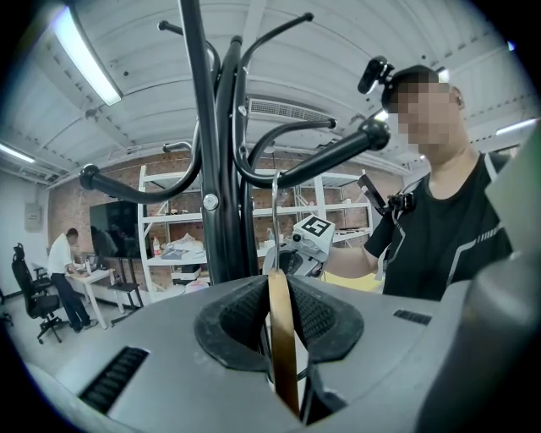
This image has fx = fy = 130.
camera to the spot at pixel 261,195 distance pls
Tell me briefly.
6.3ft from the camera.
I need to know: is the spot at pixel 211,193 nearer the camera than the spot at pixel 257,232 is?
yes
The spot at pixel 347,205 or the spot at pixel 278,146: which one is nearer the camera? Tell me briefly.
It looks like the spot at pixel 347,205 is nearer.
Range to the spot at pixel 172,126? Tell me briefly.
The depth is 4.7ft.
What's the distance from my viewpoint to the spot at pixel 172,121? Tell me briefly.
Its depth is about 4.4ft.
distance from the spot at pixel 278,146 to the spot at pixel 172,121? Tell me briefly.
Estimated: 5.6ft.
